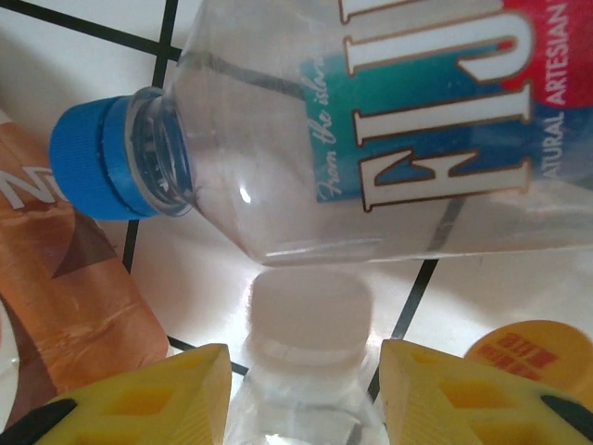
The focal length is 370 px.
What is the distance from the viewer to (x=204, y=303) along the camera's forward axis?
0.133 meters

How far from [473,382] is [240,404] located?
0.098m

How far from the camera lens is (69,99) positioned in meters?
0.124

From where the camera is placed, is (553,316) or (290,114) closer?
(290,114)

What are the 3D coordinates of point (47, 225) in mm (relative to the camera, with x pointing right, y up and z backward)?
(-67, 0, -97)

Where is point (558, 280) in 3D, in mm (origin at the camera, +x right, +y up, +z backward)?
(77, -16, -107)

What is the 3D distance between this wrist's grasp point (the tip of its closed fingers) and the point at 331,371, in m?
0.041

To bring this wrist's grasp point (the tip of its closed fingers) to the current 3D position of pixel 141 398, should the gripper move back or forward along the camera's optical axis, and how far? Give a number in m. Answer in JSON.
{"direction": "back", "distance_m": 0.022}

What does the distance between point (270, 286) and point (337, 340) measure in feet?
0.098

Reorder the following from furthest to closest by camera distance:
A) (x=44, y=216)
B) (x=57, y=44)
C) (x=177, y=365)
1. (x=57, y=44)
2. (x=44, y=216)
3. (x=177, y=365)

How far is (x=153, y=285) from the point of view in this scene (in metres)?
0.136

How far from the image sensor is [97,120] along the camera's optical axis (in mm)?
77

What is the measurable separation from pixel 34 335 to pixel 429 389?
8.8 centimetres

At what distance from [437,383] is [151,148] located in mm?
77

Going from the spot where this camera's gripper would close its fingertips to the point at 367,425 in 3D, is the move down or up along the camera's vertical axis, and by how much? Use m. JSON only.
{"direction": "down", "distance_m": 0.037}

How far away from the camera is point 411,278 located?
11.5cm

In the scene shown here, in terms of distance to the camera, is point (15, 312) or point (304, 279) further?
point (304, 279)

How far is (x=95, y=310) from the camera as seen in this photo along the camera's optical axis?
3.83 inches

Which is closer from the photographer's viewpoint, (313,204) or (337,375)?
(313,204)

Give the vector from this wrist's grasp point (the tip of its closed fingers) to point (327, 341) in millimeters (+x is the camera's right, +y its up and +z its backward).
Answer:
(9, -6, -34)

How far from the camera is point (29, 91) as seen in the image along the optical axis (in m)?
0.126

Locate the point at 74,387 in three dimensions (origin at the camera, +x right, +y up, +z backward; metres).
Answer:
(-0.053, -0.039, -0.086)

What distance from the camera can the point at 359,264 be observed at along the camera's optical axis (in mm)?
118

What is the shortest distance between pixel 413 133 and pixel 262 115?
23 millimetres

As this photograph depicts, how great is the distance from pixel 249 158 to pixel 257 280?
7.2cm

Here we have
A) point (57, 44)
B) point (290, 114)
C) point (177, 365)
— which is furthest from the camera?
point (57, 44)

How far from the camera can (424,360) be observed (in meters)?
0.078
